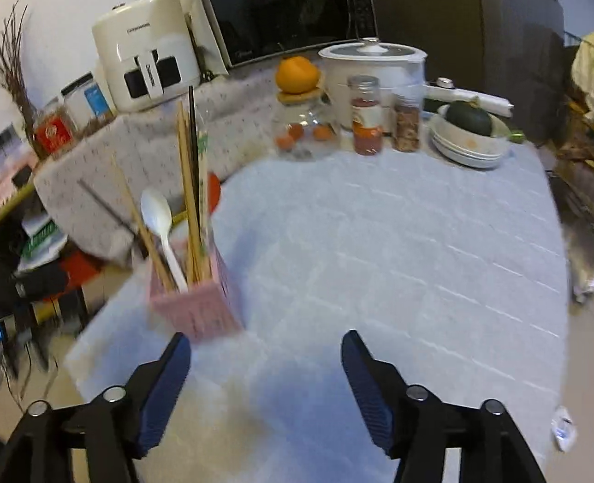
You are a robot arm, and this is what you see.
(1) Taking 60 cm as the threshold, is pixel [338, 300] beyond it from the camera? (Y/N)
Solution: N
(2) Is the separation between pixel [437, 167] and the camera under 20 cm? (Y/N)
Solution: N
(3) What is the distance between the camera and pixel [153, 248]? Give it in centimetres.
Solution: I'd estimate 26.6 cm.
(4) Work out which of pixel [277, 456] and pixel [111, 333] is closer to the camera.
Solution: Pretty sure it's pixel [277, 456].
(5) the camera and pixel [173, 157] less than 40 cm apart? (Y/N)
Solution: N
(6) Need depth of pixel [315, 80] from the camera. Give it in centimetres.
Solution: 45.5 cm from the camera.
